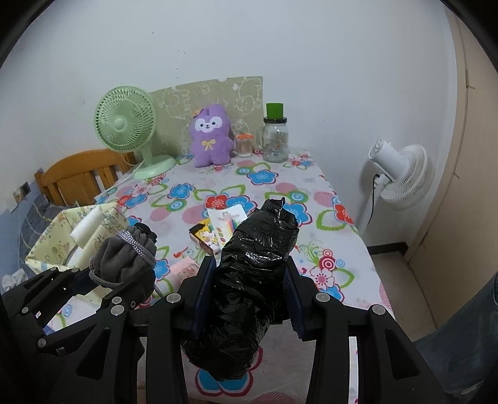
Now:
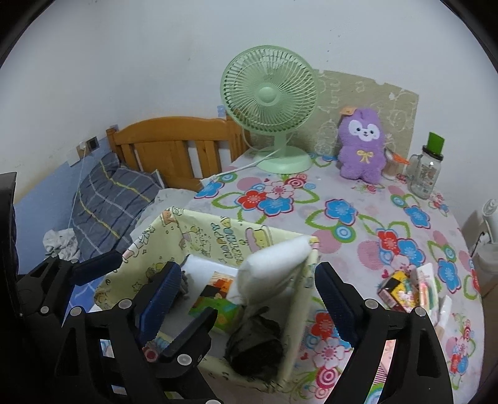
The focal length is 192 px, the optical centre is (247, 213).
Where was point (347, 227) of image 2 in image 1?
[181, 201]
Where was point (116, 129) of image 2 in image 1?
[41, 171]
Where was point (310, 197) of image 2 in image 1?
[161, 188]
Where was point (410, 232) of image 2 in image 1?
[245, 190]
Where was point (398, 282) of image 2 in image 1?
[203, 225]
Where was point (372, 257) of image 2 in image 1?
[194, 216]
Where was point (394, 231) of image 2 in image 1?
[226, 193]
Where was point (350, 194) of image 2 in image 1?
[195, 177]
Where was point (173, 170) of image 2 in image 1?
[88, 198]
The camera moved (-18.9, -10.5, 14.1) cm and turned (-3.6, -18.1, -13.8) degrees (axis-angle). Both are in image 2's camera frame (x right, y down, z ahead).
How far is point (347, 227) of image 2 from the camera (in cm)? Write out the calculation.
Match in image 1: (181, 201)
Lens distortion: too large to triangulate
Depth: about 32.6 cm
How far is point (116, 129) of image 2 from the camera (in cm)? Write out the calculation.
Match in image 1: (41, 171)
Lens distortion: too large to triangulate
Depth: about 91.3 cm
